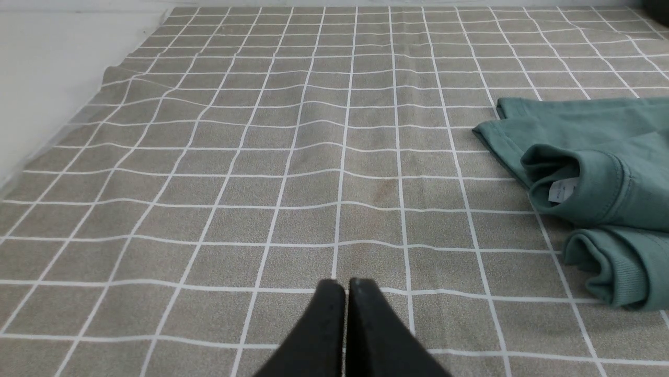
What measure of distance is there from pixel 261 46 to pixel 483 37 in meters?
0.28

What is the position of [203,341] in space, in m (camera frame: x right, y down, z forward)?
(-0.076, 0.084, 0.271)

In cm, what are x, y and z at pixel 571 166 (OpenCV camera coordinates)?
(14.2, -1.7, 28.7)

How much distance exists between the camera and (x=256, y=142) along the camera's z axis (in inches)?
16.90

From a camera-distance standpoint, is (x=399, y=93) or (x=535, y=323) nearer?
(x=535, y=323)

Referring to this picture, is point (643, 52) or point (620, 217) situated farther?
point (643, 52)

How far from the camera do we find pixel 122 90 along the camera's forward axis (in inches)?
20.12

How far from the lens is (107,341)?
27.4cm

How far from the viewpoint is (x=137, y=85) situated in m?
0.51

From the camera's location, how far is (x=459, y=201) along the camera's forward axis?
0.35 m

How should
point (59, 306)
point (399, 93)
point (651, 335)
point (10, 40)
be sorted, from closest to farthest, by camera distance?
point (651, 335) < point (59, 306) < point (399, 93) < point (10, 40)

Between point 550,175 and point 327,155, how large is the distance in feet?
0.57

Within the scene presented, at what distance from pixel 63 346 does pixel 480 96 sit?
41.1 centimetres

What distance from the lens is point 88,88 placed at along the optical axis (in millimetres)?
562

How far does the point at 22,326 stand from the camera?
0.28 m

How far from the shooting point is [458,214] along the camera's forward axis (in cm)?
34.4

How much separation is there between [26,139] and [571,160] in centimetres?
48.8

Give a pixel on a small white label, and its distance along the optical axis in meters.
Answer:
(562,189), 0.294 meters
